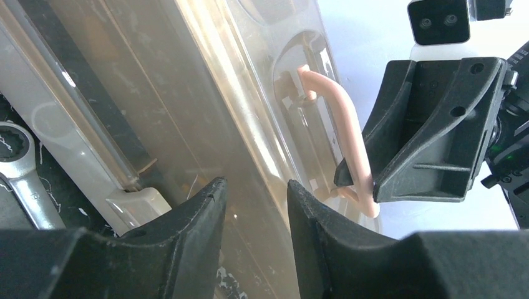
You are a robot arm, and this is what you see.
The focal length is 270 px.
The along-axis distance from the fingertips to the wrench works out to 0.040 m.
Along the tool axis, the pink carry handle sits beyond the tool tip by 0.040 m.
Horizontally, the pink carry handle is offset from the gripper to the right.
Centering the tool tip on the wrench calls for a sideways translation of 0.189 m left.
